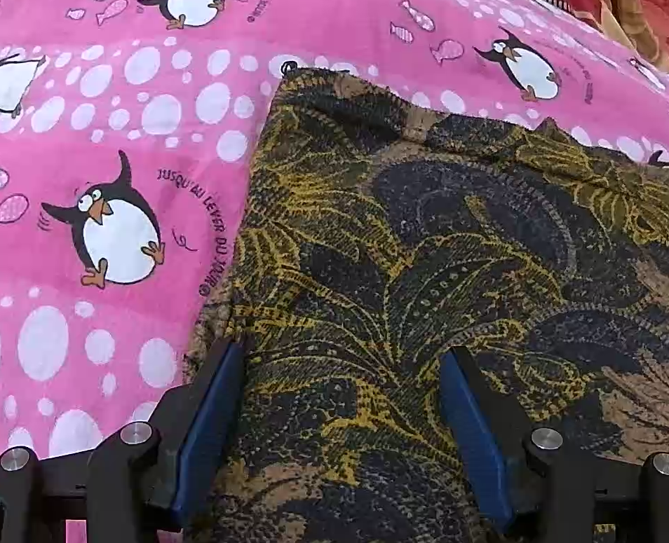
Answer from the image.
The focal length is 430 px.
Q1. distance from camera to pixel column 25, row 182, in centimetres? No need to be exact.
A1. 14 centimetres

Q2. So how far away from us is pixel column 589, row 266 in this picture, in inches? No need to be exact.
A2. 6 inches

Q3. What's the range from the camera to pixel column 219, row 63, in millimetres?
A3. 183 millimetres

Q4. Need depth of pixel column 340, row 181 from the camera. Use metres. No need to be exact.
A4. 0.15 metres

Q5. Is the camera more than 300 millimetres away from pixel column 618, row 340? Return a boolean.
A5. False

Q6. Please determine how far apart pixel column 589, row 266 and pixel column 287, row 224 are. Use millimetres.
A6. 117 millimetres

